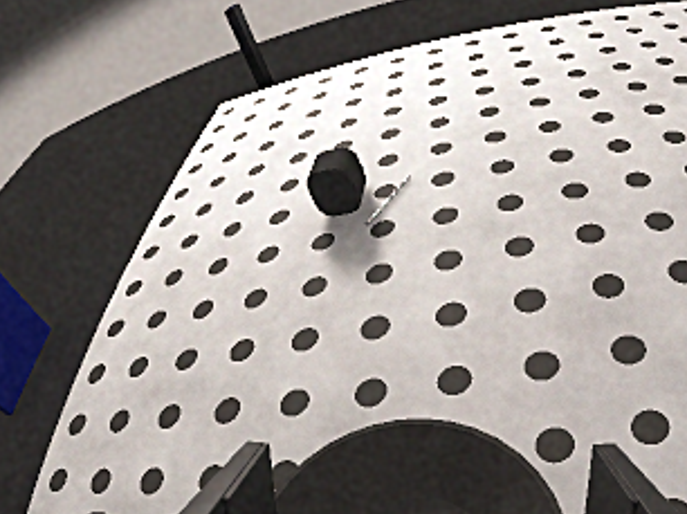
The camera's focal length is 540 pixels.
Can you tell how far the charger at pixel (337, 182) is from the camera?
418 millimetres.
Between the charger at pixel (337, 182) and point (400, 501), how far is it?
251 millimetres.
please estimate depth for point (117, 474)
325 millimetres.
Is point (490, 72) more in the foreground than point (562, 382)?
Nope.
